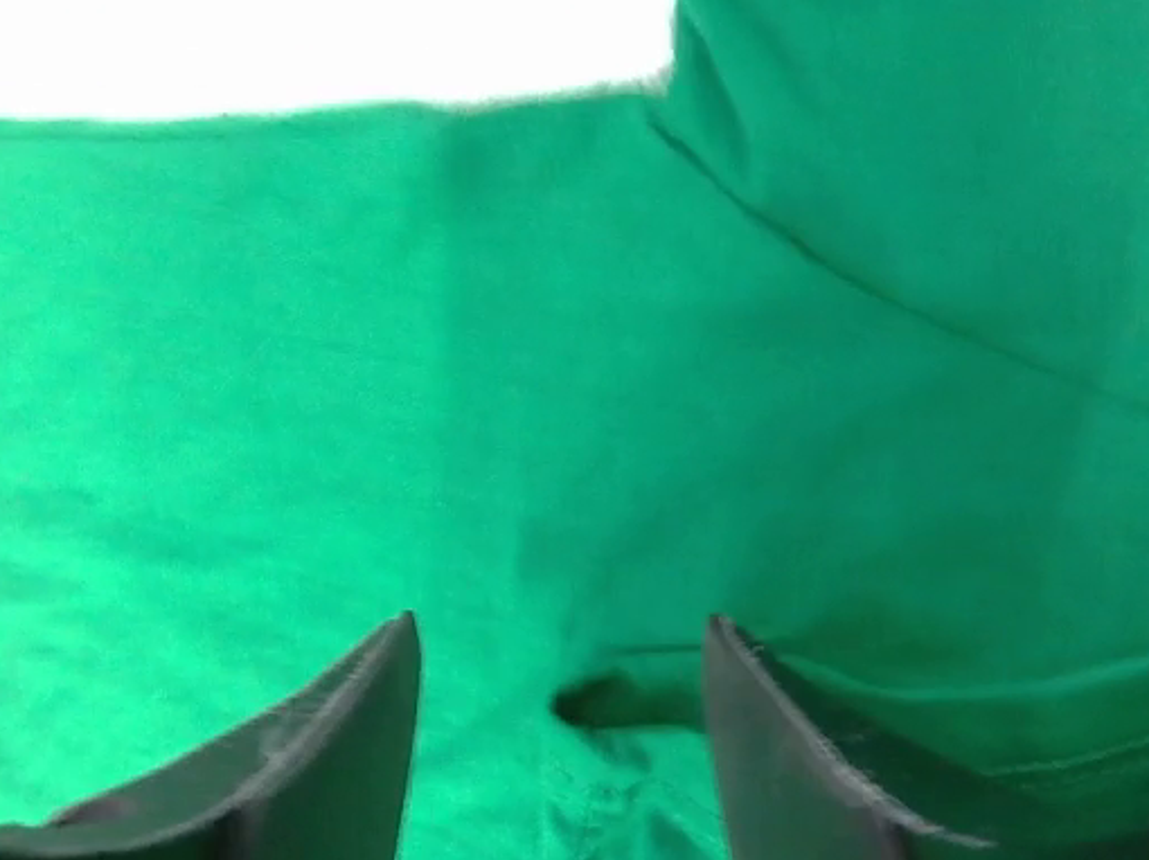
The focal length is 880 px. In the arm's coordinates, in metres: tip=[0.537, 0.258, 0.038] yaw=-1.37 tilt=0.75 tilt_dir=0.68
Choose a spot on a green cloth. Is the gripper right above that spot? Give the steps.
Green cloth: at (873, 343)
Spot straight below the gripper: (601, 609)
Gap right in the image ≈ 0.046 m
Gap up in the image ≈ 0.050 m
Image right, in the arm's axes = (cos(yaw), sin(yaw)) = (cos(-1.37), sin(-1.37)) = (0.199, -0.980)
Image up, in the arm's axes = (-sin(yaw), cos(yaw)) = (0.980, 0.199)
Move = gap right × image right + gap up × image up = 0.046 × (0.199, -0.980) + 0.050 × (0.980, 0.199) = (0.058, -0.035) m
Target = tip + move = (0.537, 0.258) + (0.058, -0.035) = (0.595, 0.223) m
Length of the move = √(0.058² + (-0.035)²) = 0.068 m
Lined up (within 0.02 m)? 0.068 ≥ 0.02, so no
